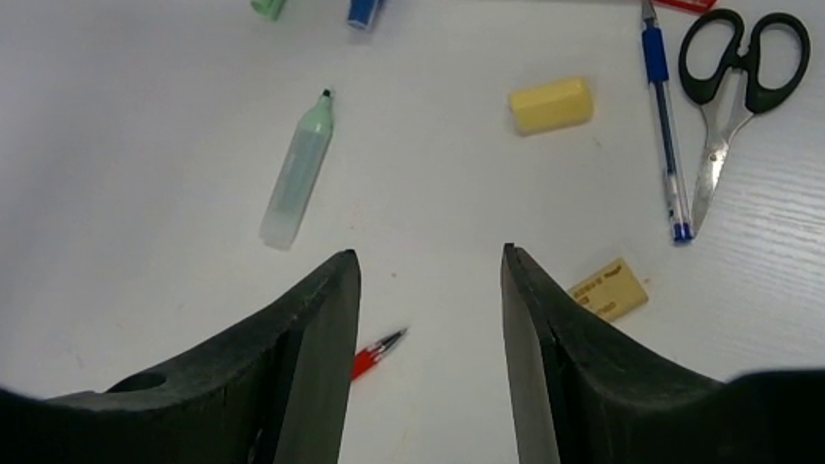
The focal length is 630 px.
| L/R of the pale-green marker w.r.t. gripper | left |
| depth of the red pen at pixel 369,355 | 33.8 centimetres |
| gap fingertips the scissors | 21.7 centimetres |
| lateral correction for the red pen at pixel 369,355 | left |
